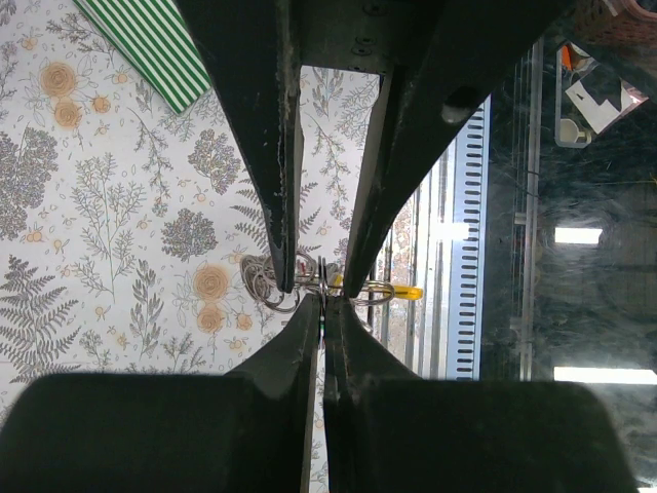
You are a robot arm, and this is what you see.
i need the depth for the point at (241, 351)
452 millimeters

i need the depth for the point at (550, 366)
471 millimeters

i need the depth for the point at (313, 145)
463 millimeters

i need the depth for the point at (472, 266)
471 millimeters

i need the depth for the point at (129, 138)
451 millimeters

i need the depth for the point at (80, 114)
449 millimeters

